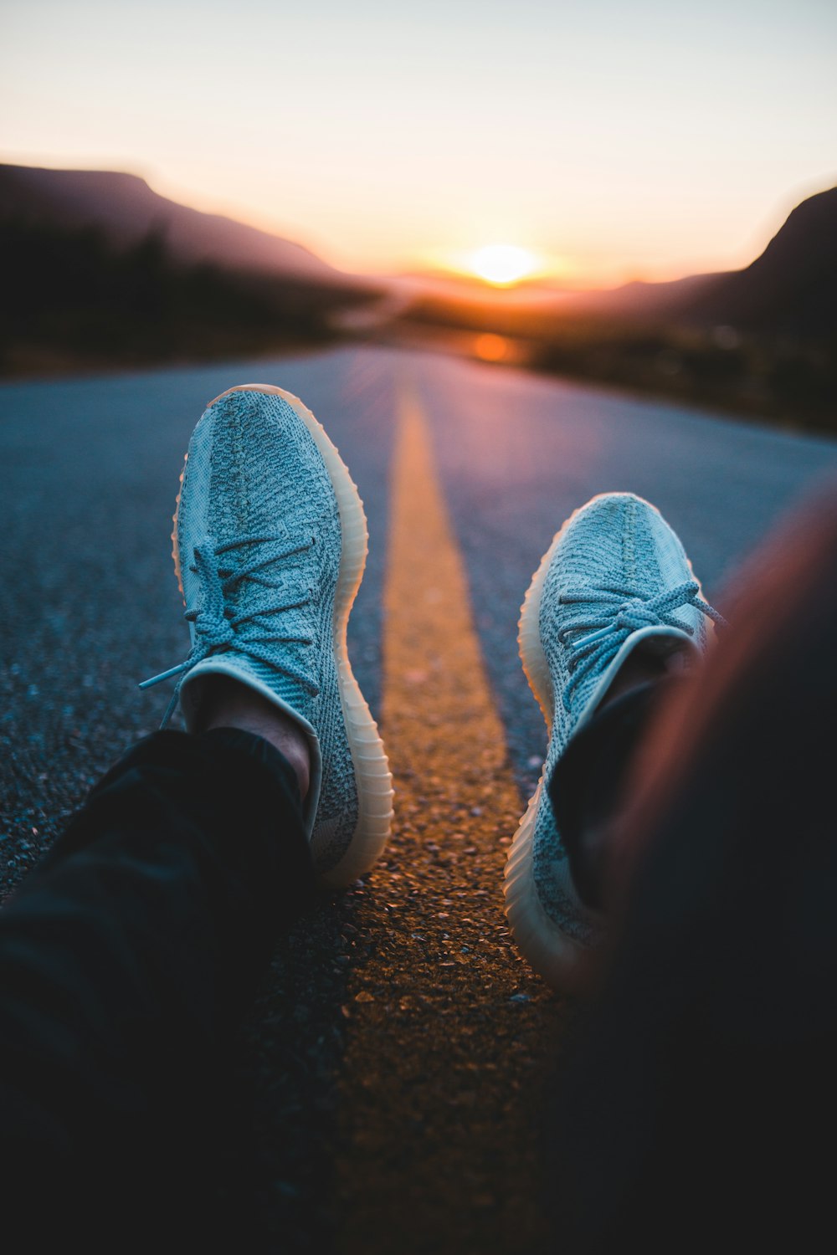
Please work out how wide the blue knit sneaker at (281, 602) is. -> 4.8 inches
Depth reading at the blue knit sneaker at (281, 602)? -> 15.9 inches
